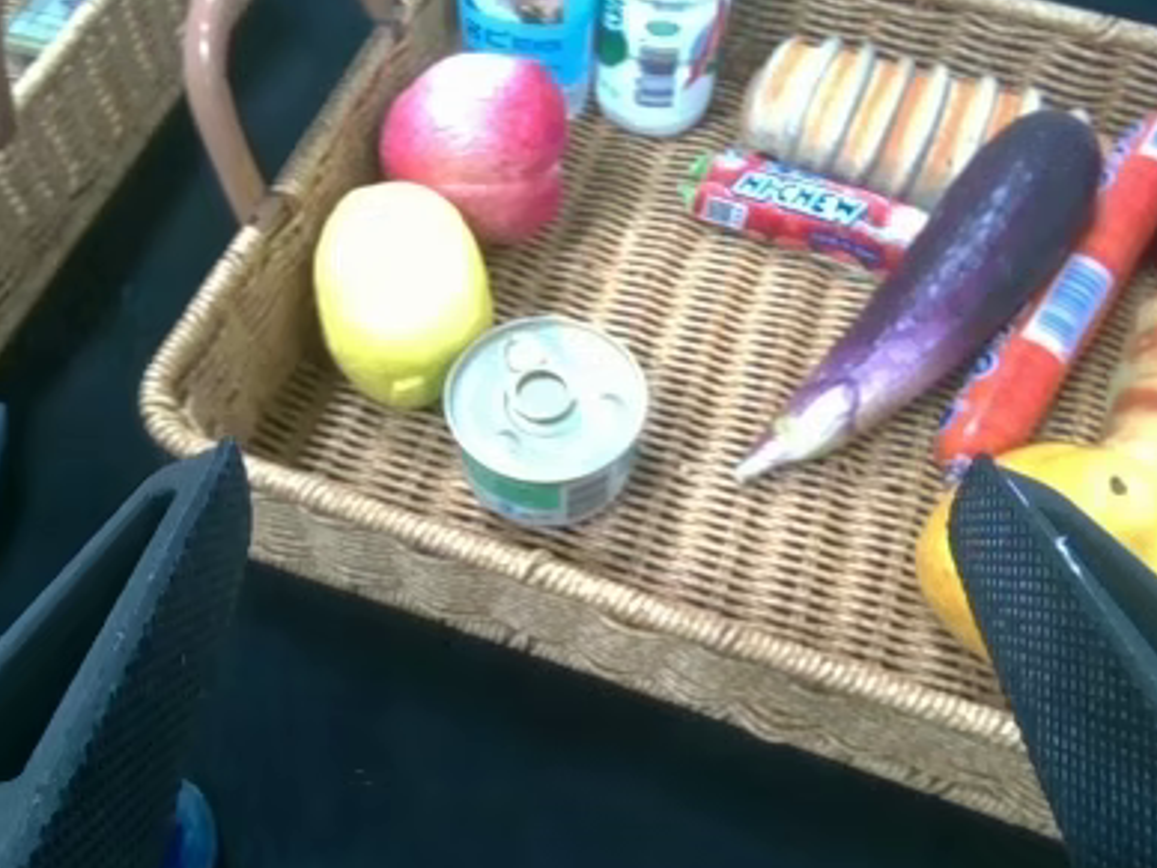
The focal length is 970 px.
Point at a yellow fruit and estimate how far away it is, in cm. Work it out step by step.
Pixel: (404, 299)
Edges: (381, 186), (425, 403)
Span in pixels = sqrt((425 - 381)^2 + (403 - 186)^2) = 221 px
True span: about 7.7 cm
Distance from the camera = focal length * true span / span in pixels = 970 * 7.7 / 221 = 33.8 cm
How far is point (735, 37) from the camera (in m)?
0.428
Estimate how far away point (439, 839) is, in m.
0.298
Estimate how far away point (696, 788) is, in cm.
30.5
